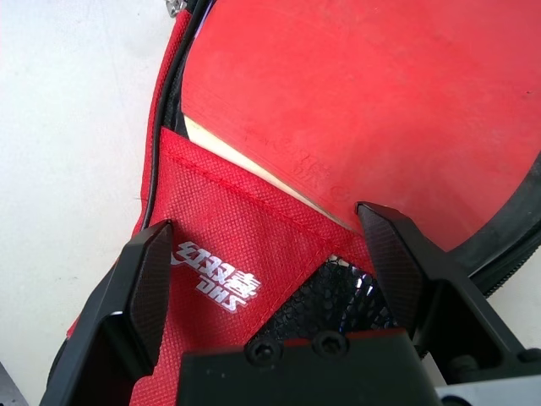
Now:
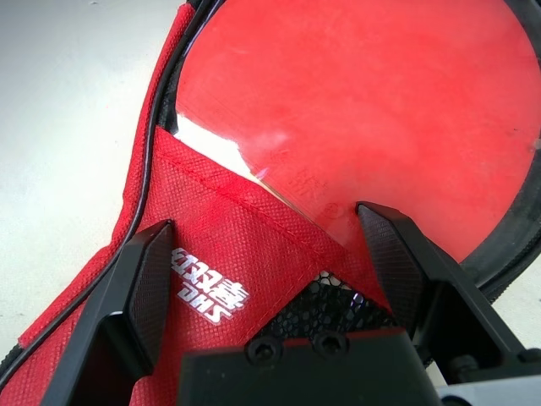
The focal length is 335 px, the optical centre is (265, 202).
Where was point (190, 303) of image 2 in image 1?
[208, 294]
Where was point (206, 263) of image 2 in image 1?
[219, 257]
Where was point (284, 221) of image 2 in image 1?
[289, 211]
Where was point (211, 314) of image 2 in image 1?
[228, 303]
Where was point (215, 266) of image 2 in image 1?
[228, 259]
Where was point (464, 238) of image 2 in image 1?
[475, 212]
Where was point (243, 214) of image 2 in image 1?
[250, 208]
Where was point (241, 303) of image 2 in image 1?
[254, 291]
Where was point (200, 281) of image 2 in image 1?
[215, 274]
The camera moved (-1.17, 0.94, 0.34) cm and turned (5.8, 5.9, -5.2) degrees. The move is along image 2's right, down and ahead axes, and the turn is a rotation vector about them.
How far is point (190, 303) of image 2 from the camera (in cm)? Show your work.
Same point in image 1: (208, 294)
Lens distortion: small
With the camera's turn undone = (208, 294) rotated by (-5.8, -5.9, 5.2) degrees = (159, 327)
Parallax in x = 159 - 190 = -31 px
Pixels from centre = 159 - 265 = -106 px
Depth = (focal length × move right - pixels from centre × move ahead) / parallax = (335 × (-1.17) - (-106) × 0.34) / (-31) = (-391.95 - (-36.04)) / (-31) = -355.91 / (-31) = 11.5 cm
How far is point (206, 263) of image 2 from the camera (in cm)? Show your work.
Same point in image 1: (219, 257)
Lens distortion: small
With the camera's turn undone = (219, 257) rotated by (-5.8, -5.9, 5.2) degrees = (175, 288)
Parallax in x = 175 - 206 = -31 px
Pixels from centre = 175 - 265 = -90 px
Depth = (focal length × move right - pixels from centre × move ahead) / parallax = (335 × (-1.17) - (-90) × 0.34) / (-31) = (-391.95 - (-30.6)) / (-31) = -361.35 / (-31) = 11.7 cm
